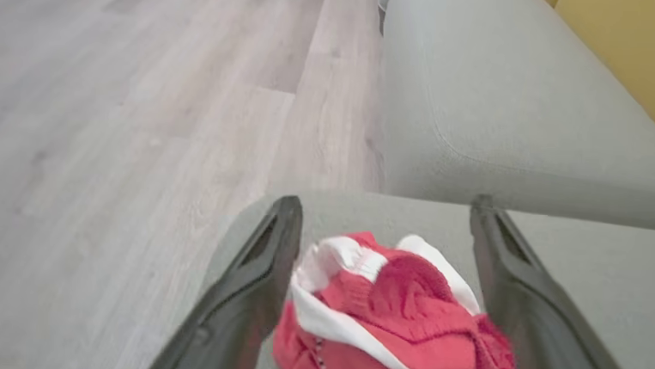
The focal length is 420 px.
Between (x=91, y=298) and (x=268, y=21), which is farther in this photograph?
(x=268, y=21)

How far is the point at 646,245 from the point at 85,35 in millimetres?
1592

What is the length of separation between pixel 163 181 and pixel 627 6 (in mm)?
1299

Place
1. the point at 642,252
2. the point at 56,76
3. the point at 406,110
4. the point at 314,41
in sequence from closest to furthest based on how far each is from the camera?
the point at 642,252 < the point at 406,110 < the point at 56,76 < the point at 314,41

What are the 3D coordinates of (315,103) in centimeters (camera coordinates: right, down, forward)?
(-3.5, -25.0, 133.2)

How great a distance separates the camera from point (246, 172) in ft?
3.54

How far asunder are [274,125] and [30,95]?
2.024 ft

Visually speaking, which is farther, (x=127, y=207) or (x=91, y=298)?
(x=127, y=207)

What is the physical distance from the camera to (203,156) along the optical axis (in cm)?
110.3

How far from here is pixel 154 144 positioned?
1.11m

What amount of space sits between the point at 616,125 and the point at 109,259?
3.356ft

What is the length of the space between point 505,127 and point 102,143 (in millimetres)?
921

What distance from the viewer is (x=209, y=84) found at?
1.33m

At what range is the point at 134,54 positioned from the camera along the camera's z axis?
1.39 m

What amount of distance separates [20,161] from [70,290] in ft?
1.25

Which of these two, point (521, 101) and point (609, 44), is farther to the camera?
point (609, 44)

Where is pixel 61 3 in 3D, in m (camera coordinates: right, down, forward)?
(-0.930, -0.639, 1.558)

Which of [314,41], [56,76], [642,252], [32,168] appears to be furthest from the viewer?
[314,41]

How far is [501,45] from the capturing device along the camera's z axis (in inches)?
38.97

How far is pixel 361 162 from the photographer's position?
3.809 feet

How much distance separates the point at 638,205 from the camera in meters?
0.70

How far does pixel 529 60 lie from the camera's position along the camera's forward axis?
950mm

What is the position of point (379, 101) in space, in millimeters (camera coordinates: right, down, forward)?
(172, -271, 1393)
